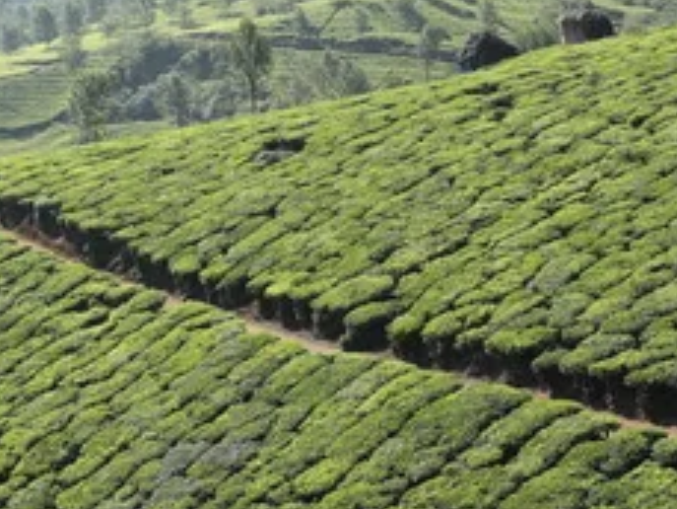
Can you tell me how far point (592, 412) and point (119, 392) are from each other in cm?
2486

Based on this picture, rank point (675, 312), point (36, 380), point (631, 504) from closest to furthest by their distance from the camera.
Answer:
point (631, 504), point (675, 312), point (36, 380)

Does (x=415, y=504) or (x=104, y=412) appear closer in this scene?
(x=415, y=504)

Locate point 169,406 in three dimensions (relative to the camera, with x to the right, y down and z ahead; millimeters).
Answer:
(-8111, 7345, 64334)

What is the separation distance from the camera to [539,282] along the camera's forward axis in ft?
212

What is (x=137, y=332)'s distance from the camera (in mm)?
73686

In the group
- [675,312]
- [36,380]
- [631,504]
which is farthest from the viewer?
[36,380]

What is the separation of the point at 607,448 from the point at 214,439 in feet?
60.6

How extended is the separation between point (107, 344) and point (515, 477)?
2988cm

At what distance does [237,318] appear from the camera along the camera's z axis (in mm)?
73049

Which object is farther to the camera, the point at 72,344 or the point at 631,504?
the point at 72,344

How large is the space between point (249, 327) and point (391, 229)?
400 inches

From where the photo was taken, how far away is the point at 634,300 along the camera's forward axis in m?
60.2

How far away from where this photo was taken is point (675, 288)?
59722 millimetres

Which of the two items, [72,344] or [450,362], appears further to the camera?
[72,344]

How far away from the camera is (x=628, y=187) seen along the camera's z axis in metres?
71.5

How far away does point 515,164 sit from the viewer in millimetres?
80079

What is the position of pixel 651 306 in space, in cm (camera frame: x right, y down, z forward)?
(1311, 222, 5894)

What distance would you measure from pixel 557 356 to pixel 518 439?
554 centimetres

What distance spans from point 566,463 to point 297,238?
103ft

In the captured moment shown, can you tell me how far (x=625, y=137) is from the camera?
78662 millimetres

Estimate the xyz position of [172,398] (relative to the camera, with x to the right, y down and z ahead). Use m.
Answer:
(-8.05, 6.99, 65.04)

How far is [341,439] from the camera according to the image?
5745 cm
